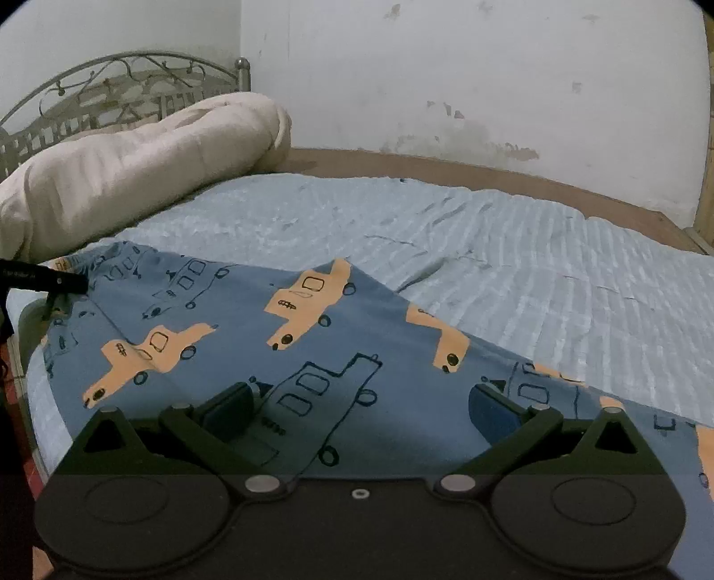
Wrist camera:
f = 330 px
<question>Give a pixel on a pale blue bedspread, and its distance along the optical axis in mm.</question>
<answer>(513, 250), 329 mm</answer>
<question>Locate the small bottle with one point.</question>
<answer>Small bottle not visible.</answer>
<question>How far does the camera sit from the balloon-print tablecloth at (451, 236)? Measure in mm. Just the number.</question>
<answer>No balloon-print tablecloth visible.</answer>
